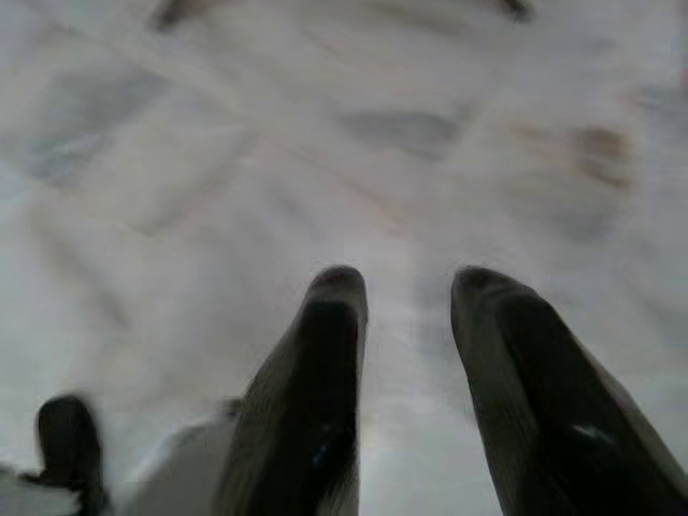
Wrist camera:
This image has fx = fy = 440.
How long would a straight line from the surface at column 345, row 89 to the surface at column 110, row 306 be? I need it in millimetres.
Approximately 527 mm
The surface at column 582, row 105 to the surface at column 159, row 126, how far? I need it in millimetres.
Approximately 744 mm
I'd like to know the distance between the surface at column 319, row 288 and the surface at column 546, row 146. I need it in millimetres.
Approximately 780 mm
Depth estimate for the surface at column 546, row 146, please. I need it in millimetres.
Approximately 749 mm
